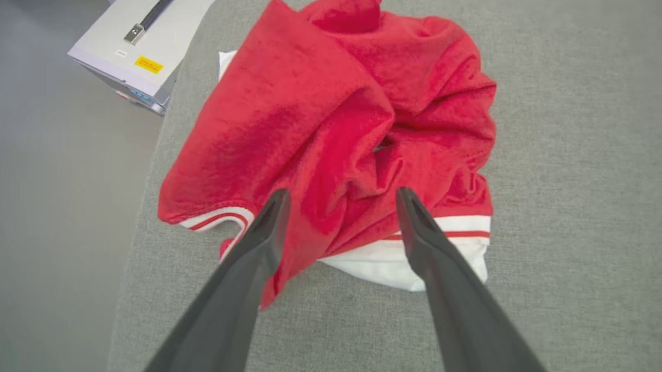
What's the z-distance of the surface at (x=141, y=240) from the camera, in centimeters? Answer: 19.3 cm
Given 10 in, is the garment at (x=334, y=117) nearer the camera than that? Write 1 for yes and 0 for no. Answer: 1
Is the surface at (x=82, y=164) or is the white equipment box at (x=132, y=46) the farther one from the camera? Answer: the surface at (x=82, y=164)
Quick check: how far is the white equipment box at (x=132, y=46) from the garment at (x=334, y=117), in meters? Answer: 0.534 m
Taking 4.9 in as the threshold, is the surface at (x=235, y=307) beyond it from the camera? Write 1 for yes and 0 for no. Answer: 0
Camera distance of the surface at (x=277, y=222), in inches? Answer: 3.5 in
